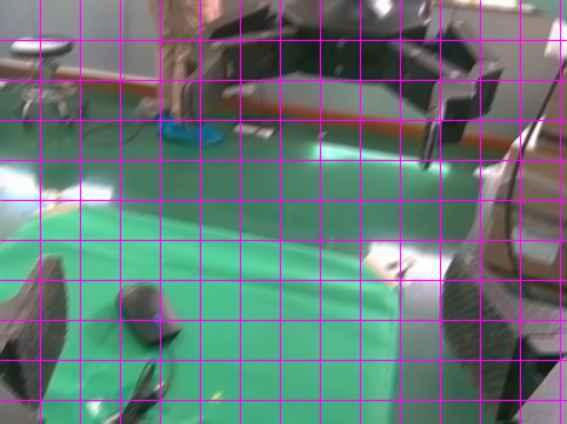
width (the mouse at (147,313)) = 6 cm
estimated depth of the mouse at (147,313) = 71 cm
